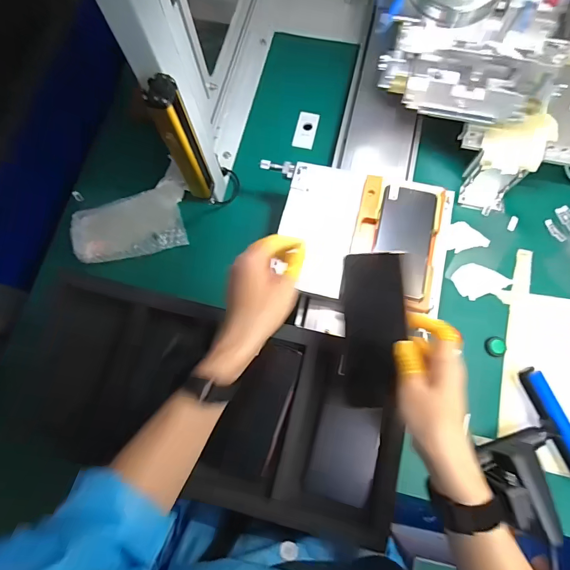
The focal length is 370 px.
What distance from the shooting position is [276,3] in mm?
706

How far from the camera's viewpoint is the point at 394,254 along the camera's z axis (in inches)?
15.47

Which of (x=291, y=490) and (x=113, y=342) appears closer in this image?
(x=291, y=490)

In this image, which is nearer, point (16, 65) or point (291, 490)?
point (291, 490)

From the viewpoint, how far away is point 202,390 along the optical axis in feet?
1.036

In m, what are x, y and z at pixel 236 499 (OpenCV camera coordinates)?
(-0.053, 0.233, 0.405)

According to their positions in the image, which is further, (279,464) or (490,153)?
(490,153)

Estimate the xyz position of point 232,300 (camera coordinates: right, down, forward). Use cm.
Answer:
(-4.9, 1.5, 34.5)

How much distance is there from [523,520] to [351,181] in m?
0.452

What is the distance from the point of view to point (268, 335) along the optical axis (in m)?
0.344

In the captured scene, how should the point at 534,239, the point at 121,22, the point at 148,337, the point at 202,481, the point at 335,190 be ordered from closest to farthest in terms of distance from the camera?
1. the point at 121,22
2. the point at 202,481
3. the point at 148,337
4. the point at 335,190
5. the point at 534,239

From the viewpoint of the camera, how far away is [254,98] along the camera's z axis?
0.723 meters

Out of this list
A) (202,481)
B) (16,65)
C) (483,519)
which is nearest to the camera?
(483,519)

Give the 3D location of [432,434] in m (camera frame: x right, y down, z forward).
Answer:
(0.120, 0.122, 0.305)

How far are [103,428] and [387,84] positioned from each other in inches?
23.39

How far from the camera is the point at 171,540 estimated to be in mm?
433

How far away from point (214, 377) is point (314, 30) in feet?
2.484

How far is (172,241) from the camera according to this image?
2.098ft

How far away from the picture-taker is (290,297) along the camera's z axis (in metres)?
0.354

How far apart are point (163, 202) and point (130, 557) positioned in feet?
1.755

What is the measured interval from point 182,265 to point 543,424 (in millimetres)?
632

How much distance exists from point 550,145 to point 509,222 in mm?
129

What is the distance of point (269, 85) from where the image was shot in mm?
735
